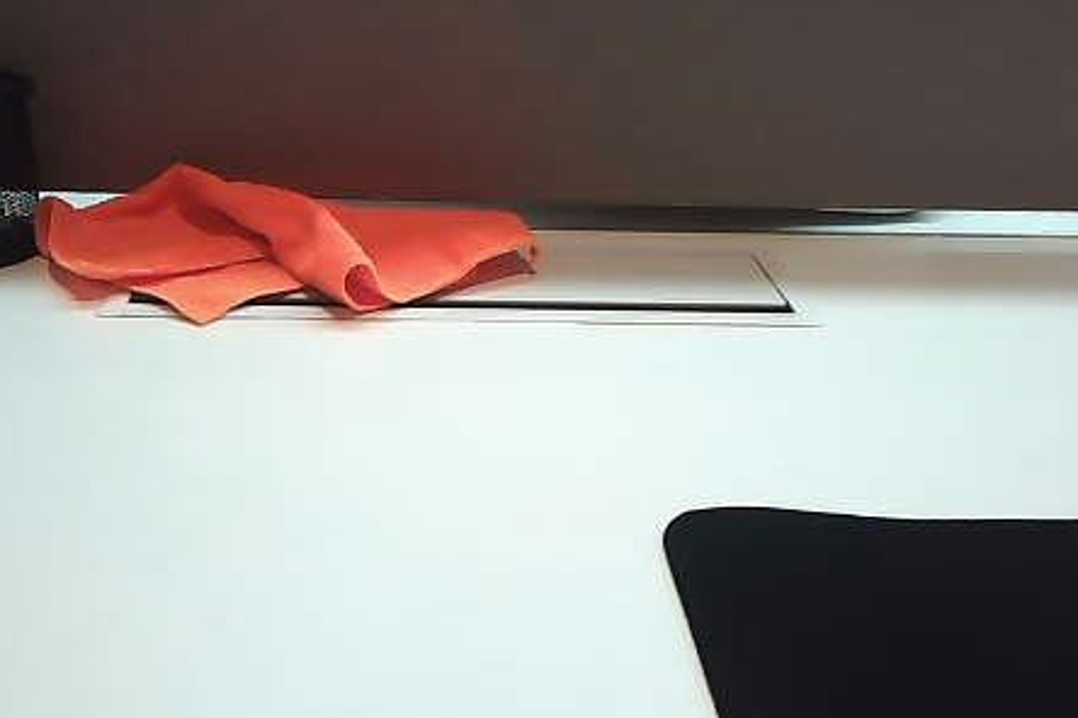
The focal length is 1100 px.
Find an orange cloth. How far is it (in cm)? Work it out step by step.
Position in the image: (195, 241)
Edges: (36, 219), (456, 282)
Span in pixels = √((456 - 36)² + (282 - 219)²) = 425 px
Real span ≈ 25.5 cm
Distance from the camera = focal length · real span / span in pixels = 1100 · 25.5 / 425 = 66.0 cm
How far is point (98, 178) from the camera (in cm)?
70.7
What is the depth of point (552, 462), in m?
0.470
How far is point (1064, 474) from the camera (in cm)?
47.7
